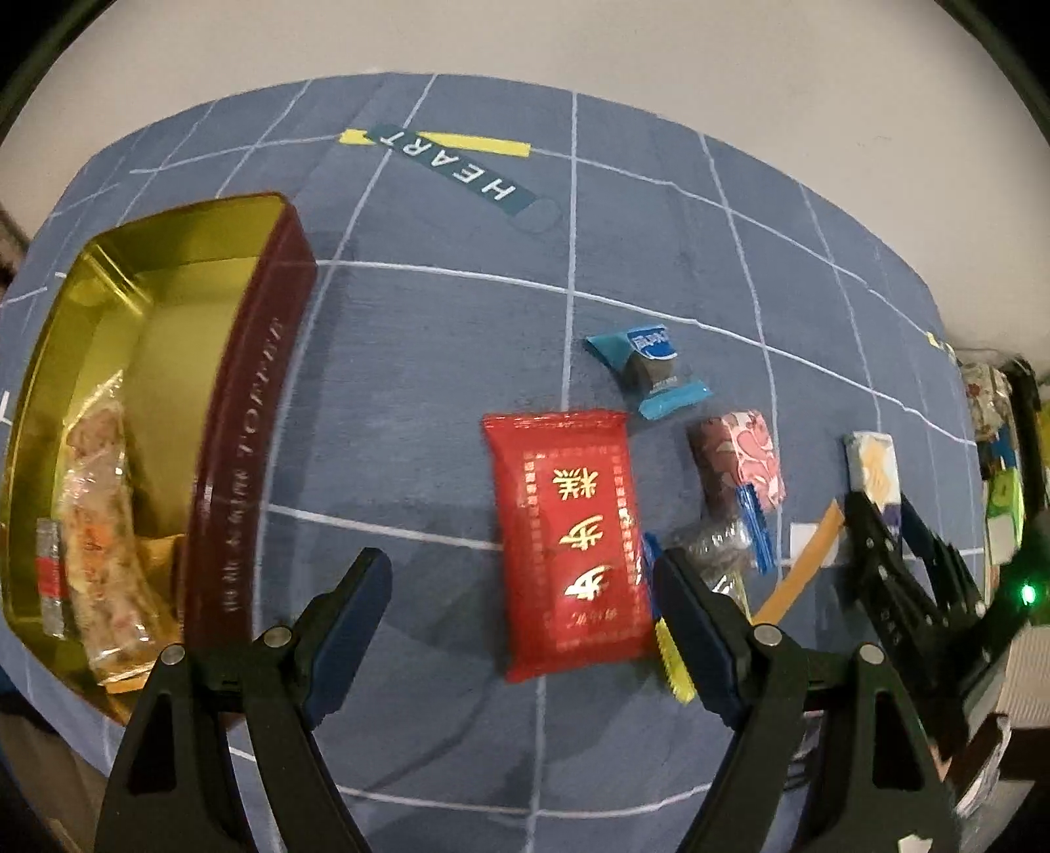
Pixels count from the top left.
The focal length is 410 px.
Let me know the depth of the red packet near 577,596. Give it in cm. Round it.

15 cm

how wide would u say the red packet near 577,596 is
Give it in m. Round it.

0.05 m

